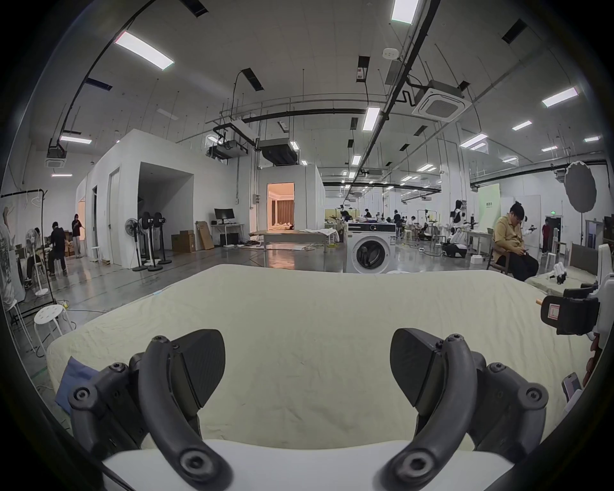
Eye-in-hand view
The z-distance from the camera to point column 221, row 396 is 22 cm.
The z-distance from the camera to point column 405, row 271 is 285 cm.
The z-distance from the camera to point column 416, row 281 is 80 cm.
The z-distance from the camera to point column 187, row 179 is 440 cm.
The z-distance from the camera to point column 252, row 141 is 536 cm.
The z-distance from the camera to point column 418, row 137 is 668 cm.
